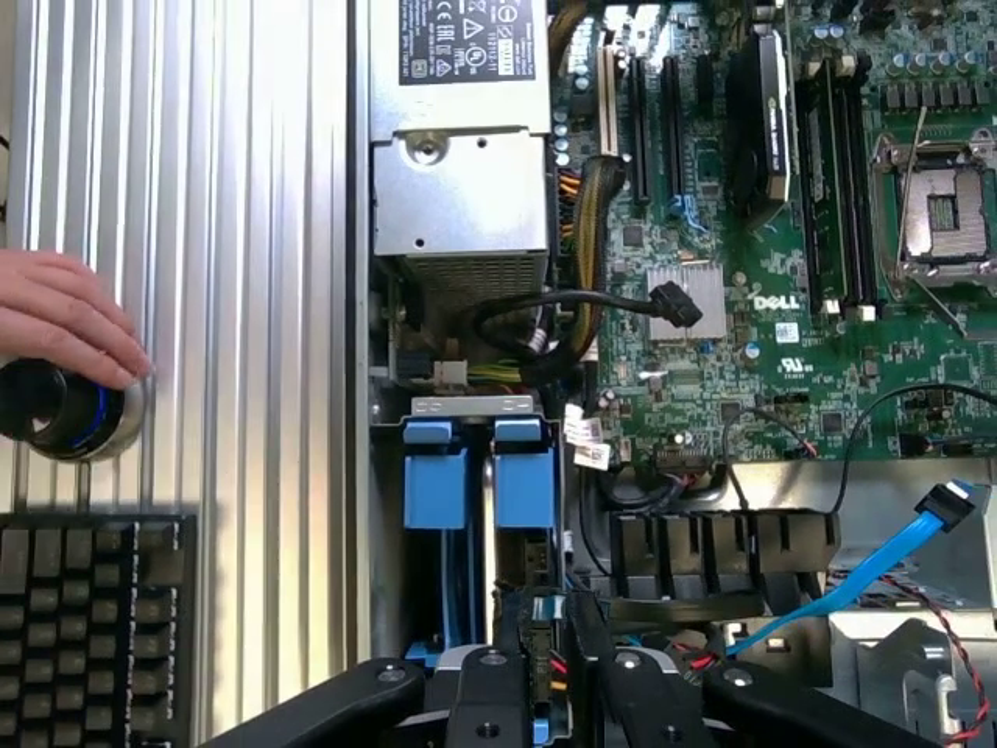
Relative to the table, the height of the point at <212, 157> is 0.0 centimetres.
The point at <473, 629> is 13.3 centimetres above the table.
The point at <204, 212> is 0.0 centimetres above the table.
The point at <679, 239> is 1.9 centimetres above the table.
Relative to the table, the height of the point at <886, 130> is 1.9 centimetres.
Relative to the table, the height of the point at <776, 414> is 1.9 centimetres.
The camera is 37.4 centimetres above the table.
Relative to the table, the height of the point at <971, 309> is 1.7 centimetres.
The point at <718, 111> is 1.9 centimetres above the table.
